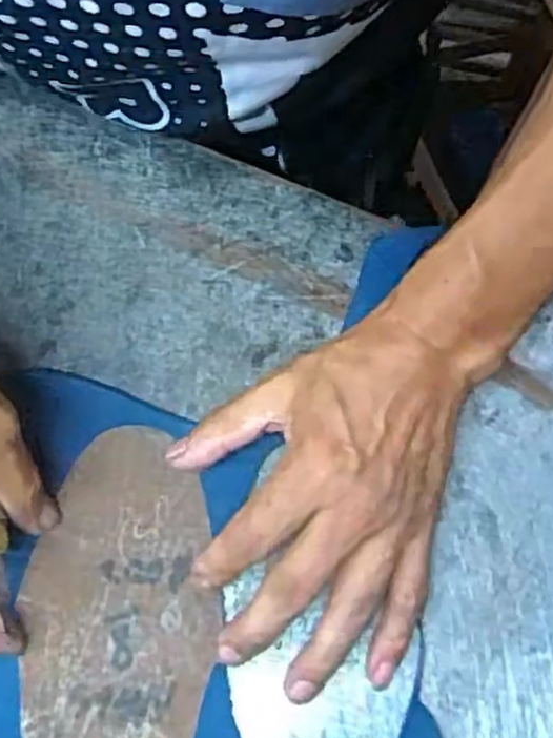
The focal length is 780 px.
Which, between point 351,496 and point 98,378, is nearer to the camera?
point 351,496

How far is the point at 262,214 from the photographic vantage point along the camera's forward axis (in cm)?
41.1

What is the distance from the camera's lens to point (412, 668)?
368 mm

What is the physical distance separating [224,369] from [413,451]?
3.95 inches

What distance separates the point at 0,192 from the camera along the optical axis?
404mm

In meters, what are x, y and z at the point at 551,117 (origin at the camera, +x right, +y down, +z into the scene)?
(0.114, -0.106, 0.323)

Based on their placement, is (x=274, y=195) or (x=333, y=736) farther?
(x=274, y=195)

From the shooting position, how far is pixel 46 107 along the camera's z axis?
414mm

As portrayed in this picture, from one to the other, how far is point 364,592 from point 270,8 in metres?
0.24

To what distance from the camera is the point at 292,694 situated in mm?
358

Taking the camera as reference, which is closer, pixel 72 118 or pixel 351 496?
pixel 351 496

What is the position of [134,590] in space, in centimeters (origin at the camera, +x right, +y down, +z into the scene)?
(-6.4, 9.5, 36.6)

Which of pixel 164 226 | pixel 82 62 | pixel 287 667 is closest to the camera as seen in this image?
pixel 82 62

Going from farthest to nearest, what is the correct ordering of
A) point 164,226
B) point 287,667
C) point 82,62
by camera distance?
point 164,226 → point 287,667 → point 82,62

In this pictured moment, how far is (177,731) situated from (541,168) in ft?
0.90

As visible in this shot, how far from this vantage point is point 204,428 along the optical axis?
368mm

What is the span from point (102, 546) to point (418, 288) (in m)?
0.18

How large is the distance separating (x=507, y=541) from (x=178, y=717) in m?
0.16

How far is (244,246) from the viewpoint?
408mm

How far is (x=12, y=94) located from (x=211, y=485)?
24.3 cm

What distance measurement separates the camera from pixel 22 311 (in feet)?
1.29

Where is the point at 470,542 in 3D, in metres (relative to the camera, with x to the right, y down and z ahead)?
(0.086, 0.074, 0.384)

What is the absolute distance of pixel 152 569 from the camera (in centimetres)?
36.8
